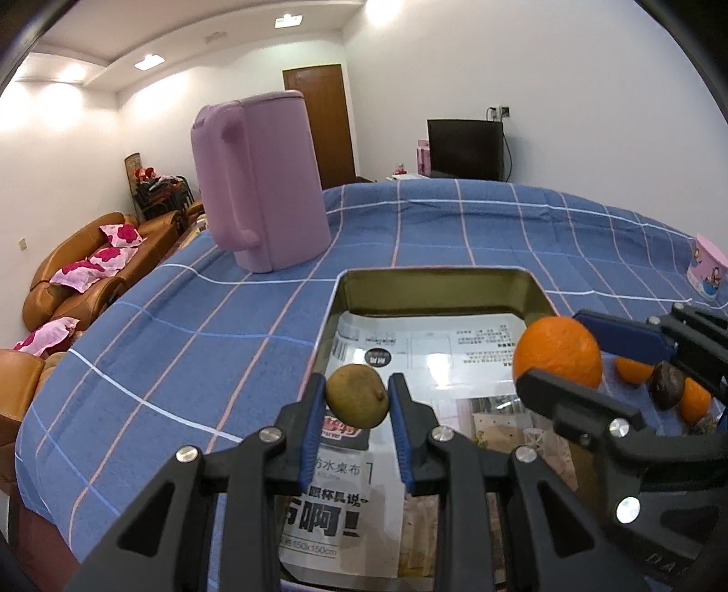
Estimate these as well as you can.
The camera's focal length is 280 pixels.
To get the blue checked cloth located at (198,358) over to the brownish-green fruit located at (357,397), would it have to move closer to the camera or farther from the camera?
A. farther
B. closer
B
When the blue checked cloth located at (198,358) is moved to the round orange fruit located at (559,346), does it go right or left in the photo?
A. right
B. left
A
Looking at this image, is the brownish-green fruit located at (357,397) narrow enough for a gripper whose fingers open to 1.1 cm?
A. Yes
B. No
B
Which horizontal direction in the frame leads the round orange fruit located at (559,346) to the brownish-green fruit located at (357,397)?
A. left
B. right
A
To reach where the blue checked cloth located at (198,358) sits, must the round orange fruit located at (559,346) move closer to the camera or farther from the camera?
A. closer
B. farther
B
